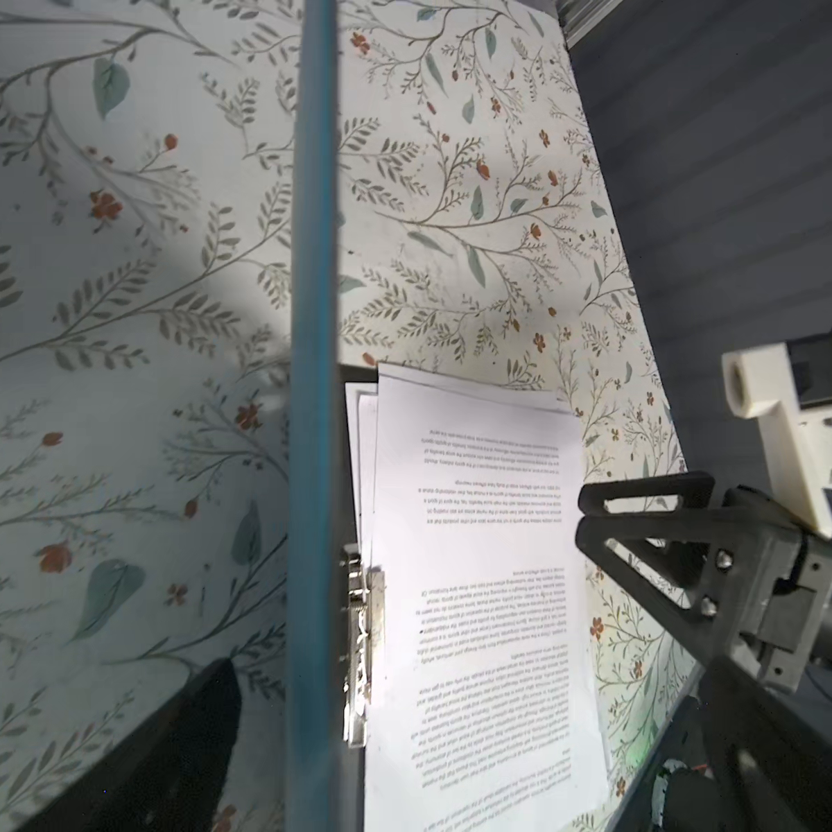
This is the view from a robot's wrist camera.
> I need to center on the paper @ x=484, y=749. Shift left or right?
right
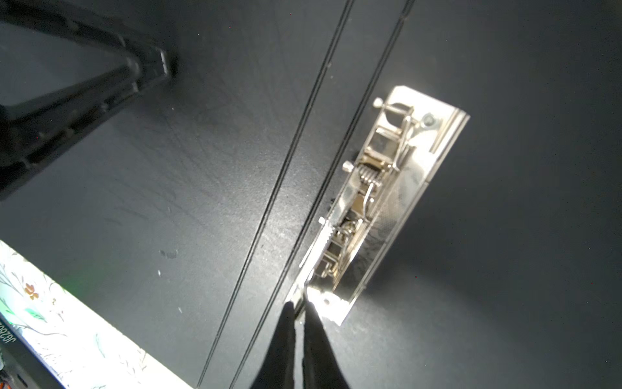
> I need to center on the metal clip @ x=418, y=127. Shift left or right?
right
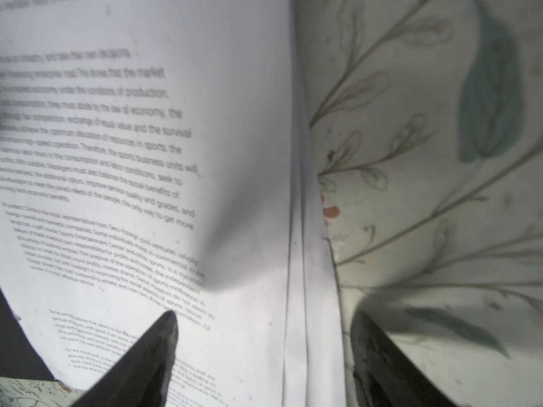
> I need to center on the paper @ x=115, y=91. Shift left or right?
left
